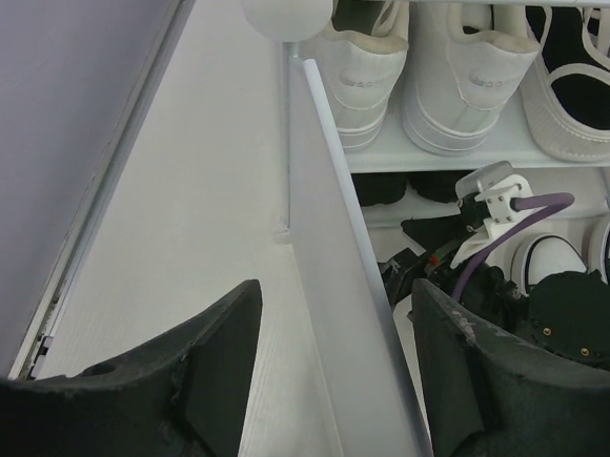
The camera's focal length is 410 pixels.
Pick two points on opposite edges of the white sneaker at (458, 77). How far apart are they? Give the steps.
Actual size: about 7.3 cm
Opposite edges: (410, 72), (519, 84)
Size in the image = sqrt((519 - 410)^2 + (84 - 72)^2) = 110 px
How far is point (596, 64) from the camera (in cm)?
29.8
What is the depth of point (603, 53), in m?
0.306
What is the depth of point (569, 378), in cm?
6.1
